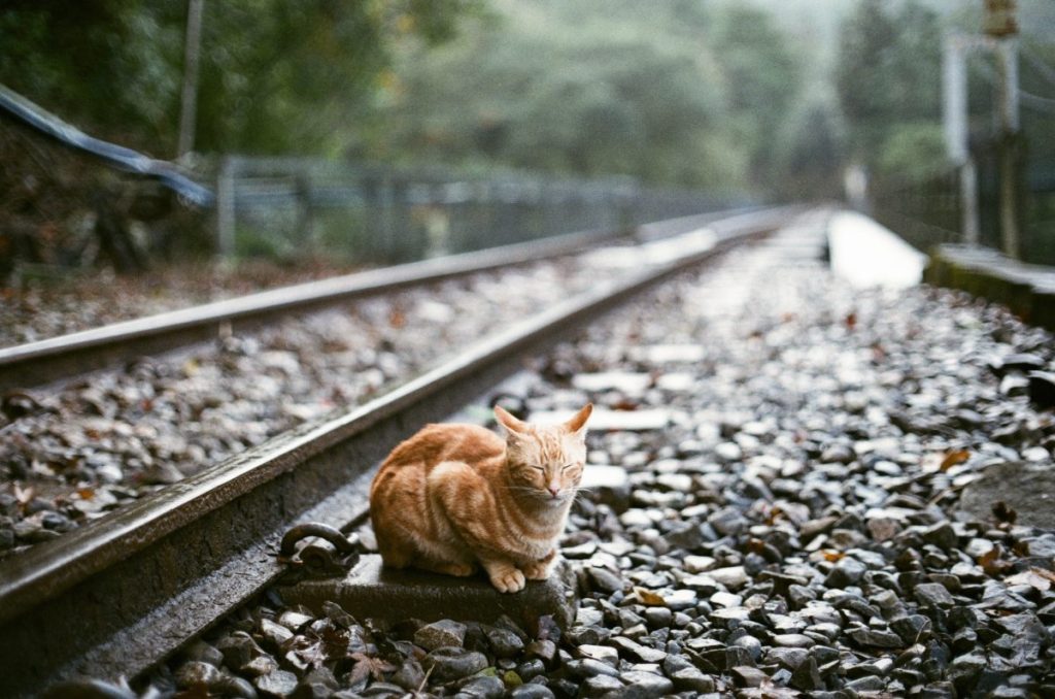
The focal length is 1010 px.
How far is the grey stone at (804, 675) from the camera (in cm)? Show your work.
Edge pixels: (809, 655), (809, 691)
Physical size ≈ 8.5 cm
Size in the image = 691 - 655 = 36 px
Depth = focal length · physical size / size in the image = 1010 · 8.5 / 36 = 238.5 cm
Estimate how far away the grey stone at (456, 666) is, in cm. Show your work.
Edge pixels: (425, 665), (485, 657)
Physical size ≈ 14.5 cm
Size in the image = √((485 - 425)² + (665 - 657)²) = 61 px
Depth = focal length · physical size / size in the image = 1010 · 14.5 / 61 = 240.1 cm
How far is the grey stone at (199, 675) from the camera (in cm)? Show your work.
Edge pixels: (177, 674), (221, 672)
Physical size ≈ 9.4 cm
Size in the image = √((221 - 177)² + (674 - 672)²) = 44 px
Depth = focal length · physical size / size in the image = 1010 · 9.4 / 44 = 215.8 cm
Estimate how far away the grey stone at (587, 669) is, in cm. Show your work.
Edge pixels: (564, 670), (613, 668)
Physical size ≈ 11.6 cm
Size in the image = √((613 - 564)² + (670 - 668)²) = 49 px
Depth = focal length · physical size / size in the image = 1010 · 11.6 / 49 = 239.1 cm
